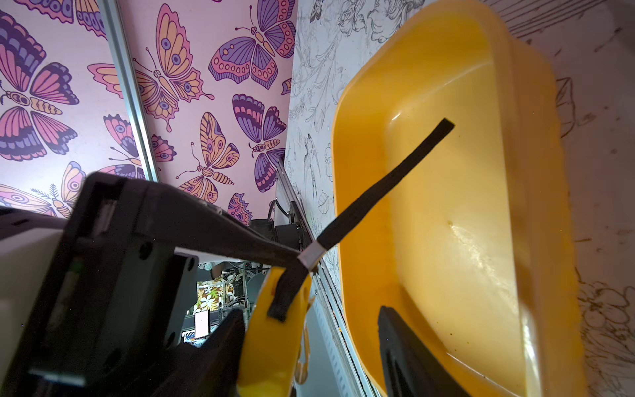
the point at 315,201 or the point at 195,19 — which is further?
the point at 195,19

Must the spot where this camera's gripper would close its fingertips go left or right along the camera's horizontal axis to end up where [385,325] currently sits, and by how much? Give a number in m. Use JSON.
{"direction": "right", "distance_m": 0.029}

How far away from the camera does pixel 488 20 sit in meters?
0.096

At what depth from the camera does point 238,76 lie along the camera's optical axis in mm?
614

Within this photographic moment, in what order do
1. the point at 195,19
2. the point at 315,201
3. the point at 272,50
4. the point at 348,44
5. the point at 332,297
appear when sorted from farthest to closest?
1. the point at 272,50
2. the point at 195,19
3. the point at 315,201
4. the point at 332,297
5. the point at 348,44

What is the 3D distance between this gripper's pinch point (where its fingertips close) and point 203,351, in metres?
0.043

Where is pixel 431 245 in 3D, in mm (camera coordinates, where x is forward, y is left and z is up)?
(201, -107, -43)

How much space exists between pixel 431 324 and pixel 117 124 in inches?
30.82

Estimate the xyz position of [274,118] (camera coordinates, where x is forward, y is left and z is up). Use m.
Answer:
(0.705, 0.119, 0.223)

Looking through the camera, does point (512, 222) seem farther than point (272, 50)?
No

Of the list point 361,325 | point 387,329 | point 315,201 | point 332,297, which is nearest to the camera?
point 387,329

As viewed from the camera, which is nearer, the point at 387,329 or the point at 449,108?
the point at 387,329

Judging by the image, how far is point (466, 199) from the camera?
16.9 cm

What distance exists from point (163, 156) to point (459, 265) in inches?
29.78

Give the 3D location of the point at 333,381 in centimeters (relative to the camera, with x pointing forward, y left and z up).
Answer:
(41.8, -4.1, -32.7)

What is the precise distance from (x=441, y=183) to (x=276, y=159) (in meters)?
0.646

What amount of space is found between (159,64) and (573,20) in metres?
0.703

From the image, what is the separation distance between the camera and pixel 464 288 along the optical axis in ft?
0.569

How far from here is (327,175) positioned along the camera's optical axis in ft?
1.359

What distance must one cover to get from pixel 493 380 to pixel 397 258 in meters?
0.107

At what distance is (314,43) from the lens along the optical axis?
0.435 meters

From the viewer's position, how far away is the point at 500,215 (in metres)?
0.148

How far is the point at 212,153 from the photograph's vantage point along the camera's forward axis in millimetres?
702

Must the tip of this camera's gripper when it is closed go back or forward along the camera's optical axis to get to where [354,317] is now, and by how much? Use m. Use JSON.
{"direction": "forward", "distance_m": 0.126}

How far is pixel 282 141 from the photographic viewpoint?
0.755 m

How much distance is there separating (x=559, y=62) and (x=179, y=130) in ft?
2.419

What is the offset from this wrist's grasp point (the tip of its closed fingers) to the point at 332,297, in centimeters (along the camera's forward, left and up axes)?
(32.5, -3.8, -13.0)
